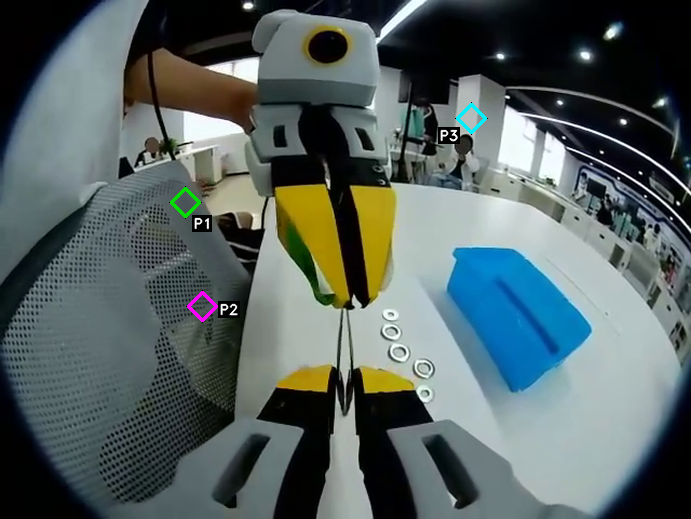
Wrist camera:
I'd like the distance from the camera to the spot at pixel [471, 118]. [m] Maybe 2.997 metres.
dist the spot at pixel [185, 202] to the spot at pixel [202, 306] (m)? Around 0.101 metres.
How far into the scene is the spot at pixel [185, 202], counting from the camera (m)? It's 0.173 metres away.
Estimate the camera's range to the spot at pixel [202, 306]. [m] 0.179 metres or so.
